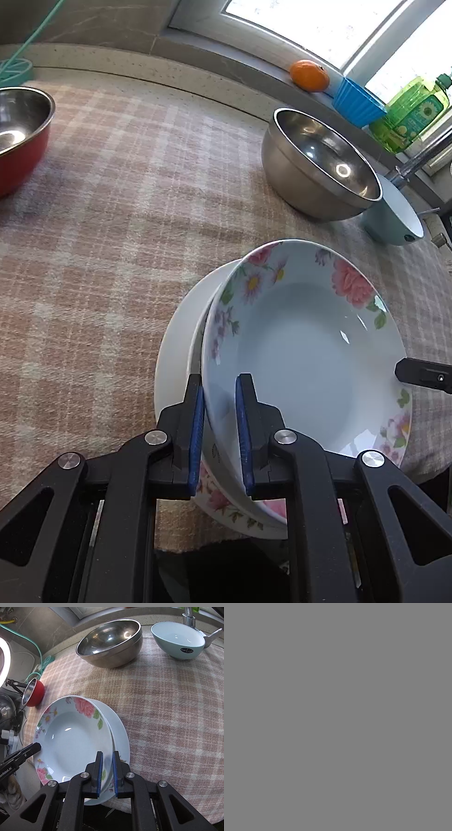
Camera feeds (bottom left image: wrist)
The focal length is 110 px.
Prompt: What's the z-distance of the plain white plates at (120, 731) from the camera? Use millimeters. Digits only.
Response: 143

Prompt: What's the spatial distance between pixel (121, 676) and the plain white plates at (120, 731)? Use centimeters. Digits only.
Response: 12

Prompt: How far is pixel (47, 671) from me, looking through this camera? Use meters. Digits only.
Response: 0.38

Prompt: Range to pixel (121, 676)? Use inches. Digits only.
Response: 8

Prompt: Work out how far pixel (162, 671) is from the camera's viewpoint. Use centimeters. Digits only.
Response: 18

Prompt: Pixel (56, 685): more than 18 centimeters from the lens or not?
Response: Yes.

